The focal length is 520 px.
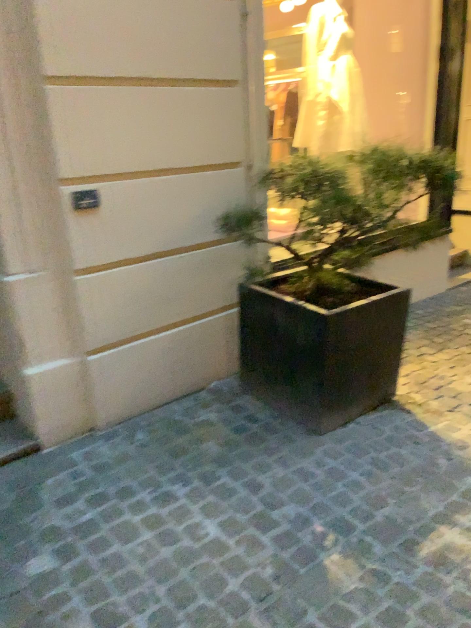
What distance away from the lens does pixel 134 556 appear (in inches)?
67.8

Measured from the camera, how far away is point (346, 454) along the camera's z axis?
227 cm

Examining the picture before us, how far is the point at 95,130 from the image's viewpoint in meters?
2.16

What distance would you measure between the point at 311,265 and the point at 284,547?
1.21 m

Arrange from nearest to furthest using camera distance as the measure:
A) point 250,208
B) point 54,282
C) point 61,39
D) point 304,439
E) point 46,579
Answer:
point 46,579, point 61,39, point 54,282, point 304,439, point 250,208

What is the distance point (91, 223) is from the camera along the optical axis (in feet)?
7.32

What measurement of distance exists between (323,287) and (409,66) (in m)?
2.65

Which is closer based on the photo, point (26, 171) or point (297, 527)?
point (297, 527)

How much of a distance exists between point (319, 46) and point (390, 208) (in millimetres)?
2040

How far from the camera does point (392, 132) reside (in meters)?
4.29

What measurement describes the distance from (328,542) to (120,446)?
1.02 metres

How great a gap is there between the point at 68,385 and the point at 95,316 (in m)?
0.33

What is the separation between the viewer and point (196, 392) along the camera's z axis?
9.11ft

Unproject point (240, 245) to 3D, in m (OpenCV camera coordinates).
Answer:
(0.03, -0.33, 2.81)

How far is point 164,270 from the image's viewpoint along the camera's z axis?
2.54 metres

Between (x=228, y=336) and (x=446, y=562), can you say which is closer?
(x=446, y=562)

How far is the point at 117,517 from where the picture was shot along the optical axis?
1892 millimetres

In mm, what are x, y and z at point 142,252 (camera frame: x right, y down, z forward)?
(-429, -253, 2436)

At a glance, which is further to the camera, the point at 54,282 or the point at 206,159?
the point at 206,159

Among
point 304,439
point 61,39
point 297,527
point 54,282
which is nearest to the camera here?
point 297,527

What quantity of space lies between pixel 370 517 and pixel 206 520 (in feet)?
1.95

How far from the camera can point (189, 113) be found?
2.44 m

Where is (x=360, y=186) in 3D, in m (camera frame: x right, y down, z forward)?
(0.60, -0.57, 2.47)
